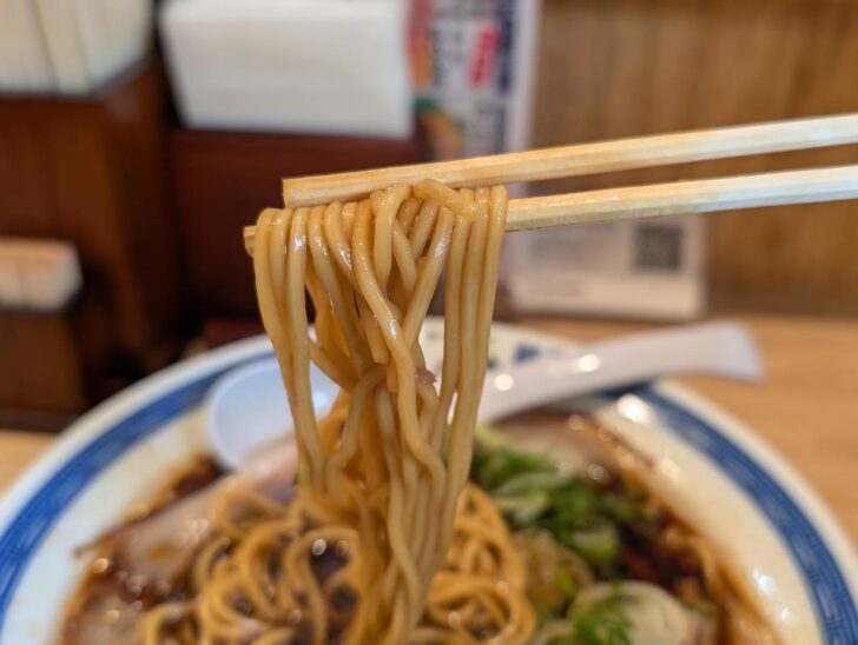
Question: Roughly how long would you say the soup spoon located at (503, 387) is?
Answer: About 15.5 cm

